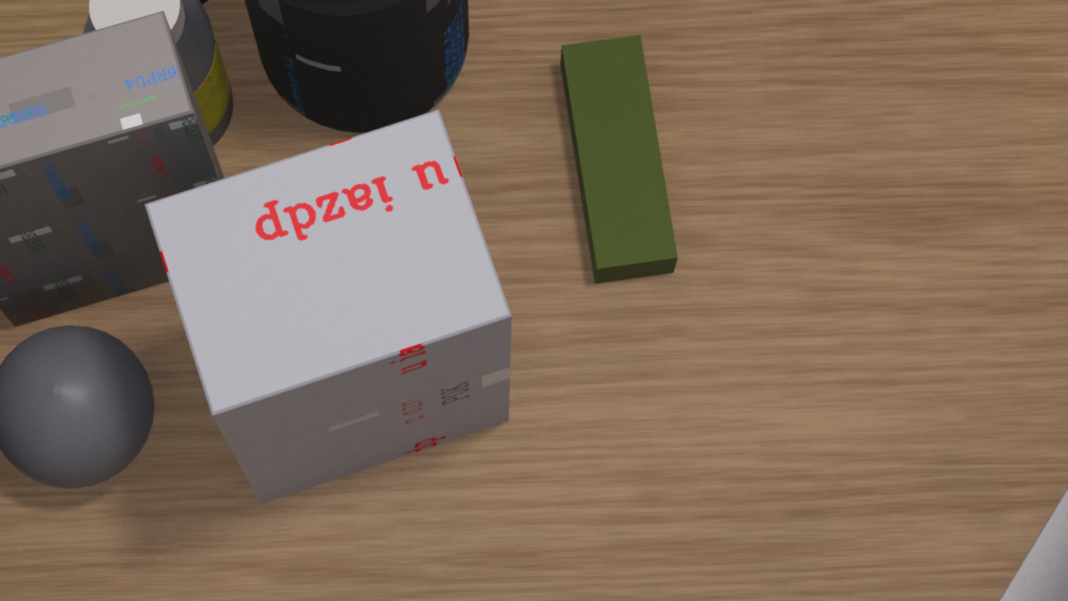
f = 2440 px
Query: How far back from the lens is the box at pixel (340, 305)? A rough figure will do.
Result: 724 mm
Query: How far is it from the box at pixel (340, 305) over to the block at pixel (617, 159)? A rough figure will do.
Result: 187 mm
Query: Could you estimate how far the block at pixel (617, 159) is from the camera? A rough figure will do.
Result: 880 mm
Query: Depth estimate for pixel (380, 460), please. A rough figure will do.
Result: 866 mm
